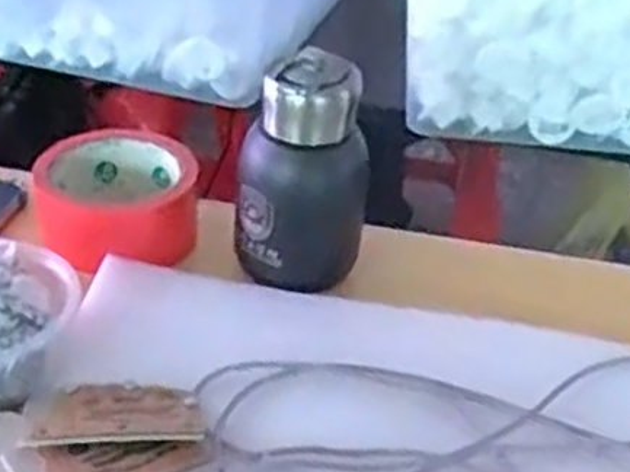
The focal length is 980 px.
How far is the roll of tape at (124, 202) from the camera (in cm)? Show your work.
Edge pixels: (31, 202), (197, 202)
Real span ≈ 10.3 cm
Span in the image = 197 − 31 = 166 px
Depth = focal length × real span ÷ span in the image = 980 × 10.3 ÷ 166 = 60.8 cm
